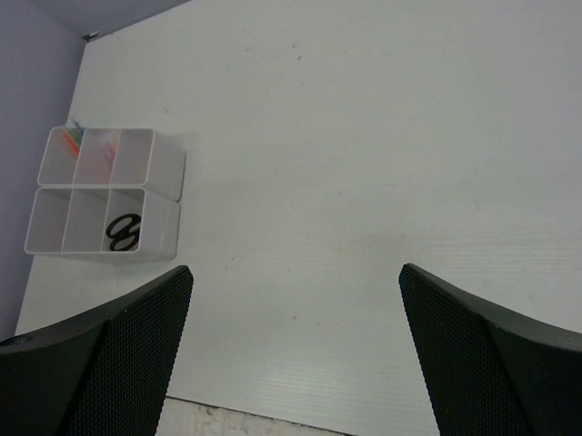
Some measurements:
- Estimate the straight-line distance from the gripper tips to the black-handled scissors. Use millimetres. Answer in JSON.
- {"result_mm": 439}
